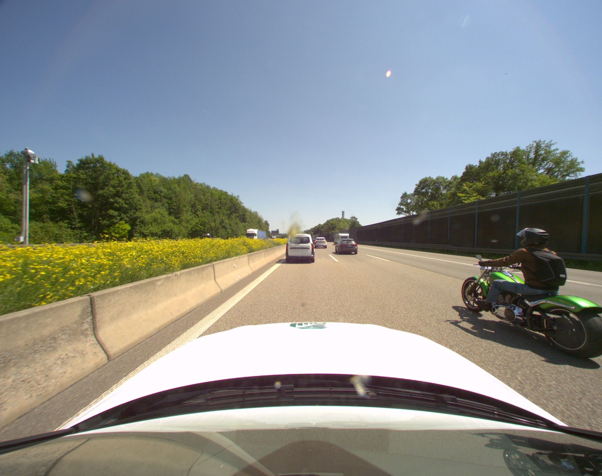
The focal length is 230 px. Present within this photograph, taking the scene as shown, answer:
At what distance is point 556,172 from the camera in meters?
42.9

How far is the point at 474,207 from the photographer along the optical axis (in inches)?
828

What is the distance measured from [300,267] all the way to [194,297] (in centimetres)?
681

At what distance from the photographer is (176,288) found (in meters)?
4.48

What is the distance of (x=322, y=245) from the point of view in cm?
3305

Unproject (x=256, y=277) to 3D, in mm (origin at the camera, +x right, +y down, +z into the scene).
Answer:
(-1879, 1555, 8755)

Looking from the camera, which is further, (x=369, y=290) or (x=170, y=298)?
(x=369, y=290)

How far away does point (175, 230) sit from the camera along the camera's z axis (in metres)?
38.6

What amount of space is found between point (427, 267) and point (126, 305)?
1183 centimetres

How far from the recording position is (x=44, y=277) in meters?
2.58

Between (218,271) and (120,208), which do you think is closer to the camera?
(218,271)

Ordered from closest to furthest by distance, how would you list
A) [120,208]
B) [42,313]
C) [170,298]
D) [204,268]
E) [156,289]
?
[42,313]
[156,289]
[170,298]
[204,268]
[120,208]

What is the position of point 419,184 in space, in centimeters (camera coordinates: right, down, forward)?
(3411, -1528, 6733)

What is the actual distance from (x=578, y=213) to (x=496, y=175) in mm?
39809

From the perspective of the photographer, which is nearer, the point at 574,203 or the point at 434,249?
the point at 574,203

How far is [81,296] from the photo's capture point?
8.95 ft

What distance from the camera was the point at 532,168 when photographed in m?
43.4

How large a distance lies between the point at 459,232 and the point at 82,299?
1076 inches

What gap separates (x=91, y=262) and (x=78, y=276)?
24 centimetres

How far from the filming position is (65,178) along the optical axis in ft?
93.6

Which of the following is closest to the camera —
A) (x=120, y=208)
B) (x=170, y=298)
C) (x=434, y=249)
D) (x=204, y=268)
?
(x=170, y=298)

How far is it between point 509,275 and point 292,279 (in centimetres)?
600

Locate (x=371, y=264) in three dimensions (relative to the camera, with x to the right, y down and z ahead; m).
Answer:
(3.73, 1.54, 12.74)
